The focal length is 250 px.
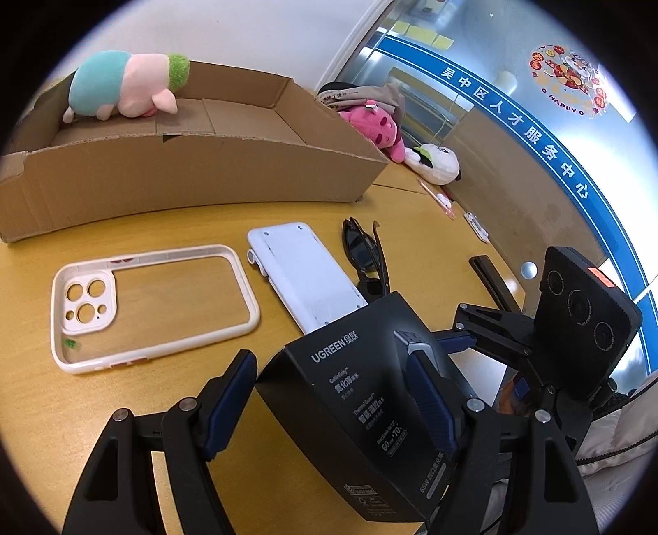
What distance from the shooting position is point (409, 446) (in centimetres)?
9.3

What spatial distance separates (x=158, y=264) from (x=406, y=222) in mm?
364

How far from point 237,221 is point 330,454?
20.0 cm

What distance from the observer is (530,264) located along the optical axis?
2.053 ft

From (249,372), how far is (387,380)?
0.208 ft

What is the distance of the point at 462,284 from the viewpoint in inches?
14.82

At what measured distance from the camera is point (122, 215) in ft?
0.499

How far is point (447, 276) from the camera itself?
36.4 centimetres

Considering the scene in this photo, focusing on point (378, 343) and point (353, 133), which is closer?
point (378, 343)

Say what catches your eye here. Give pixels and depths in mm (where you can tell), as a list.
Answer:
- white phone case [152, 305]: 134 mm
- plush pig [123, 86]
- long open cardboard box [185, 181]: 163 mm
- wooden table [75, 418]
- black UGREEN charger box [362, 412]: 94 mm

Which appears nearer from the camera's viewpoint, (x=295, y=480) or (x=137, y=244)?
(x=295, y=480)

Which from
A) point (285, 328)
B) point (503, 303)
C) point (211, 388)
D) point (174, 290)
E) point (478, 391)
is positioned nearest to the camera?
point (211, 388)

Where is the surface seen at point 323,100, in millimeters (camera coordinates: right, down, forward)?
(-22, -547, 605)

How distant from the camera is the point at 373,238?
0.314 meters

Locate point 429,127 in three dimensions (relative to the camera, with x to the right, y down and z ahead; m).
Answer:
(0.366, -0.584, 0.757)

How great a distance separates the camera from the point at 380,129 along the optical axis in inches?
20.90

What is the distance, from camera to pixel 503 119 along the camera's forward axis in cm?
54.6
